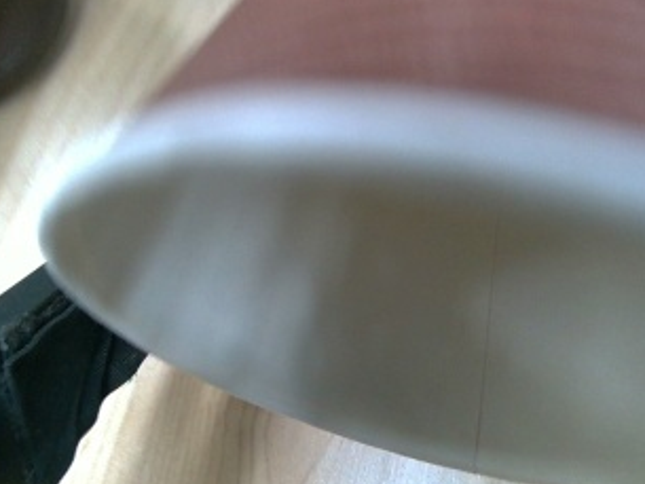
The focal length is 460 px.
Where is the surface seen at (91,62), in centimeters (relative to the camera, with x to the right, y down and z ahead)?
(-7.9, -6.2, 15.6)

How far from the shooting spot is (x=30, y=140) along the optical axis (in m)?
0.145

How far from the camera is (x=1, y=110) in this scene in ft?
0.475

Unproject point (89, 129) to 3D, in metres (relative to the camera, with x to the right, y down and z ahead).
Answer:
(-0.077, -0.037, 0.150)

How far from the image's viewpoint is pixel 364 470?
0.472 ft

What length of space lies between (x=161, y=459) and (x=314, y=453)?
4.5cm

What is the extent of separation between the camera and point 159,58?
162 mm

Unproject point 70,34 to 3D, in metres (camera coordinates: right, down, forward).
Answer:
(-0.087, -0.071, 0.156)

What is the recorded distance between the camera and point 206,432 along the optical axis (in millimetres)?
136

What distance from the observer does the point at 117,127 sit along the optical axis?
0.152 meters

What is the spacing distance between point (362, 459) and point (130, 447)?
7.0cm

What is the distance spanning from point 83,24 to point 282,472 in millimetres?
163

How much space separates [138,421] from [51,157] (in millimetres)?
87

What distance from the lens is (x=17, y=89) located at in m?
0.147

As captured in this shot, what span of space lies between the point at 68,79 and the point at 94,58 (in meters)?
0.012

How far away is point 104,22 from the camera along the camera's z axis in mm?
160

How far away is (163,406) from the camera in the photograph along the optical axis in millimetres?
135

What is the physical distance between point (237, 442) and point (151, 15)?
0.491ft
